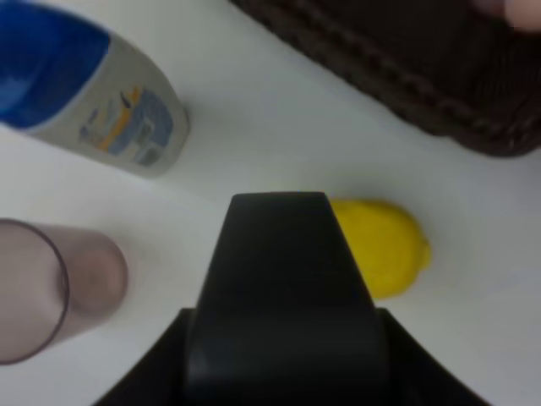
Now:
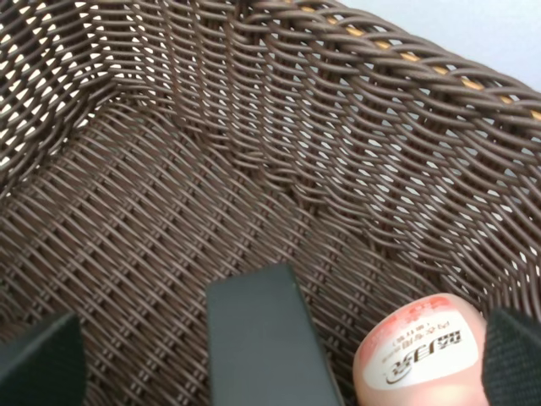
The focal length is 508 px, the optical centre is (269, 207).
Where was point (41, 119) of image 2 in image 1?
out of view
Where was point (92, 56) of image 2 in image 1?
out of view
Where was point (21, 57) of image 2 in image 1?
out of view
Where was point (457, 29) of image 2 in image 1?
out of view
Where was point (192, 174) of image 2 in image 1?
out of view
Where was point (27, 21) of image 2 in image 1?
out of view
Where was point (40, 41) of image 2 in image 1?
out of view
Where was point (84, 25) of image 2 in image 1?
out of view
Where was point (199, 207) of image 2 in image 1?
out of view
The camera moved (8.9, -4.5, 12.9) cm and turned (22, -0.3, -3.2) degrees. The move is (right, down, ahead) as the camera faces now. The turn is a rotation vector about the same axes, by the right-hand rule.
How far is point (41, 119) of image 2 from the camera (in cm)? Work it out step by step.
Same point in image 1: out of view, so can't triangulate
Estimated depth ≈ 26.6 cm
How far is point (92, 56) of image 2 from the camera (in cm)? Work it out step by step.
Same point in image 1: out of view, so can't triangulate
Estimated depth ≈ 26.9 cm
